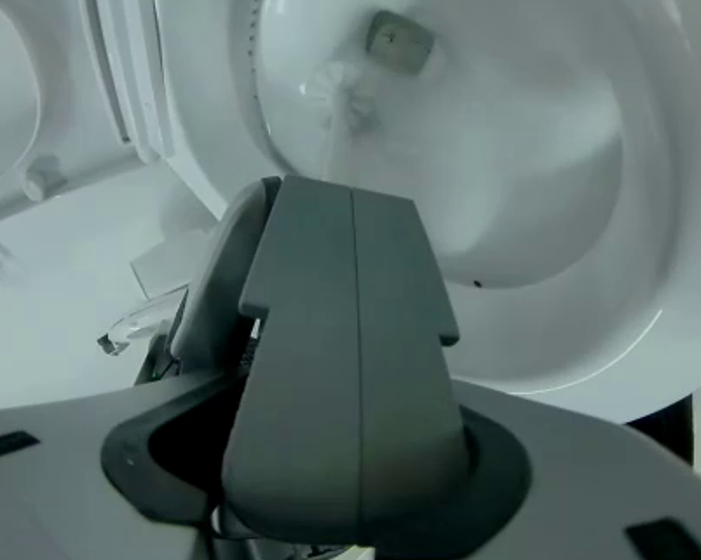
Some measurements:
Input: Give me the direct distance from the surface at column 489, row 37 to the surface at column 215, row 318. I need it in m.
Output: 0.322m.
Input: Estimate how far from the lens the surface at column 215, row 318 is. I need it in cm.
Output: 8.9cm.
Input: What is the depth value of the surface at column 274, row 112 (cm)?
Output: 29.3cm.
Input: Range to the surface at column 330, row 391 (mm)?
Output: 67mm.
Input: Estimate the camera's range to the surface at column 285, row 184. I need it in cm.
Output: 10.7cm.
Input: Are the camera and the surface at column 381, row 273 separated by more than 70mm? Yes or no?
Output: Yes.
